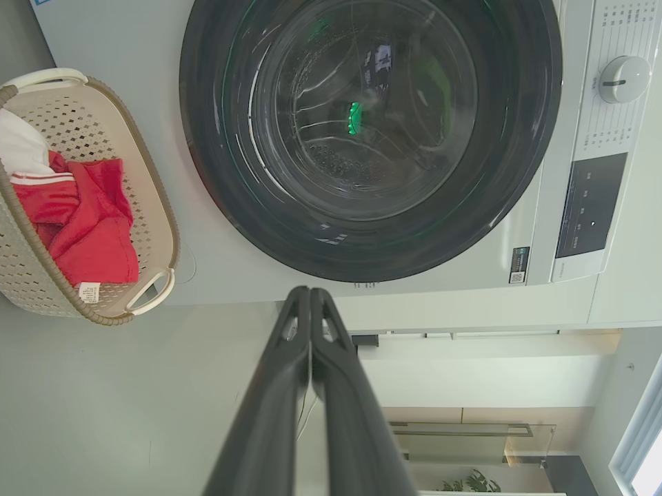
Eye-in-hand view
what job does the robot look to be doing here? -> It looks like a laundry task, probably moving clothes between the basket and the washing machine.
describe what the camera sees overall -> The view is rotated sideways and shows the front of a light-colored washing machine with a large dark-rimmed round door. A beige perforated basket holding red and white fabric is on the left, and dark gripper fingers reach in from the bottom edge. Pale cabinets or walls, some greenery and a bright window-like area are at the lower right.
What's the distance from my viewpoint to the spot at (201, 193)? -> 0.509m.
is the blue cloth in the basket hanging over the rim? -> There's no blue cloth visible in the basket; the fabric there is red and white.
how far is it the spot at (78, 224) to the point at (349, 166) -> 0.353m.
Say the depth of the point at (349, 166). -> 0.498m.
